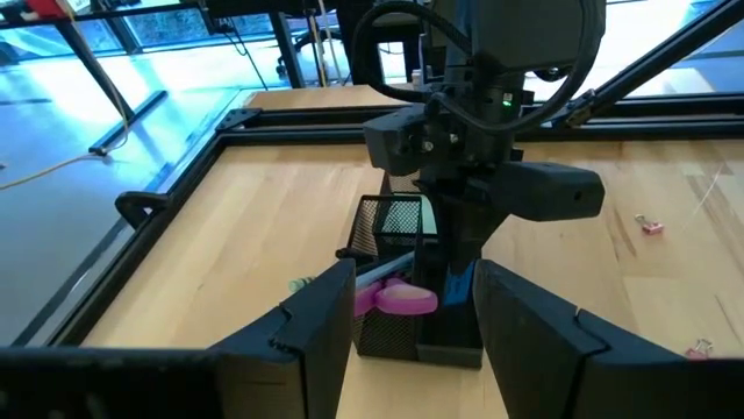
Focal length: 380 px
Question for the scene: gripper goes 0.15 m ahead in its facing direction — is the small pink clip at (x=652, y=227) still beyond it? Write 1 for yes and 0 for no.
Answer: 1
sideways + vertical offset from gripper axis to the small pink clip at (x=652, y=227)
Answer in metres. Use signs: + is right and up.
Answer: 0.269, -0.086
